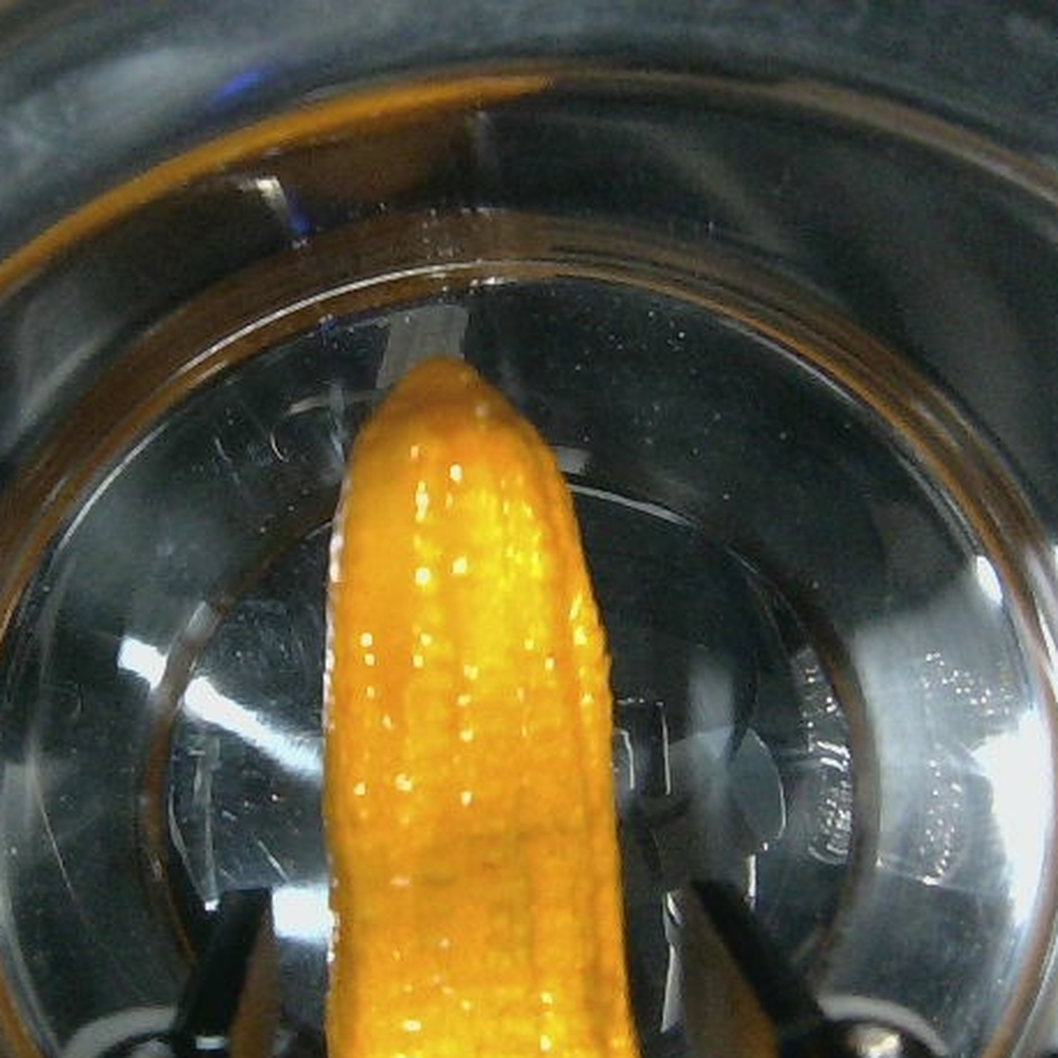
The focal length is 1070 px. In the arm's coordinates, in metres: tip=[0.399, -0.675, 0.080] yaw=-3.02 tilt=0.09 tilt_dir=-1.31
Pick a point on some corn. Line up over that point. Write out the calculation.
Corn: pixel (470, 809)
Going straight down, the gripper lands at: (475, 939)
Offset right in the picture ≈ -0.001 m
Offset up in the picture ≈ 0.020 m
Picture right, in the arm's axes = (cos(yaw), sin(yaw)) = (cos(-3.02), sin(-3.02)) = (-0.993, -0.121)
Picture up, in the arm's axes = (-sin(yaw), cos(yaw)) = (0.121, -0.993)
Move = offset right * picture right + offset up * picture up = -0.001 * (-0.993, -0.121) + 0.020 * (0.121, -0.993) = (0.003, -0.020) m
Target = tip + move = (0.399, -0.675) + (0.003, -0.020) = (0.402, -0.695) m
Length of the move = sqrt(0.003^2 + (-0.020)^2) = 0.02022 m
Lined up already (within 0.02 m)? 0.02022 >= 0.02, so no
